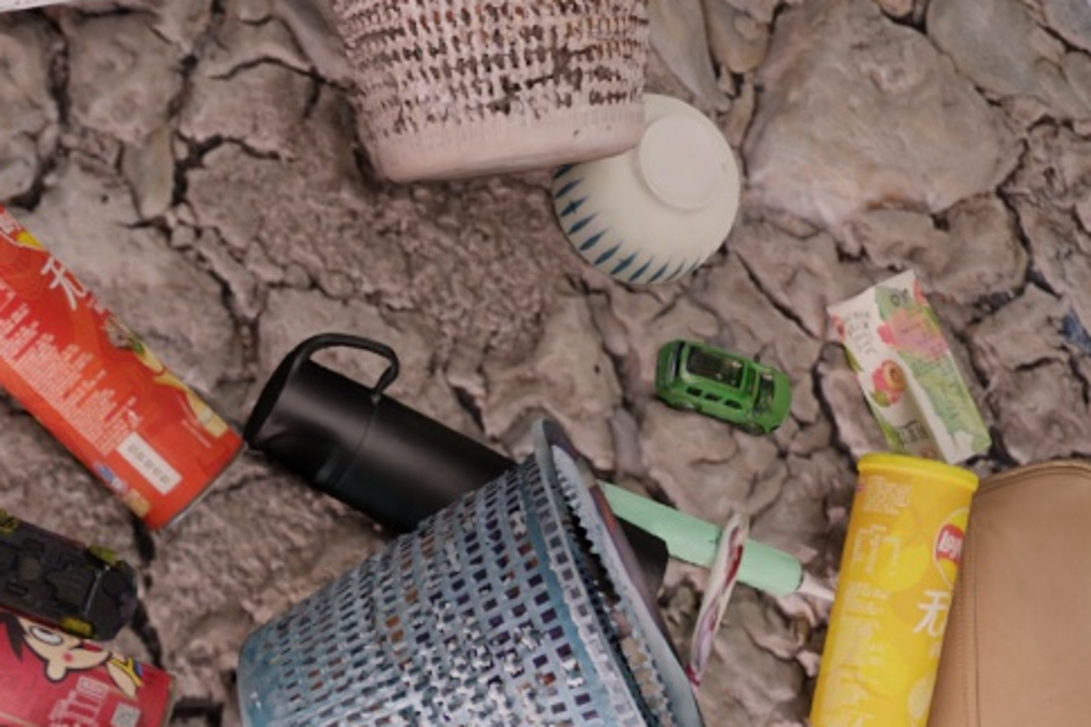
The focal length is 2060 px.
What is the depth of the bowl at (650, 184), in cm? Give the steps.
Edge pixels: (581, 258), (726, 139)
True size parallel to the image plane ≈ 11.3 cm
Size in the image = sqrt((726 - 581)^2 + (258 - 139)^2) = 188 px
Distance = focal length * true size / size in the image = 2060 * 11.3 / 188 = 123.8 cm
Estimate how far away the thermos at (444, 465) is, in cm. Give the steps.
Edge pixels: (277, 363), (656, 583)
True size parallel to the image plane ≈ 24.4 cm
Size in the image = sqrt((656 - 277)^2 + (583 - 363)^2) = 438 px
Distance = focal length * true size / size in the image = 2060 * 24.4 / 438 = 114.8 cm
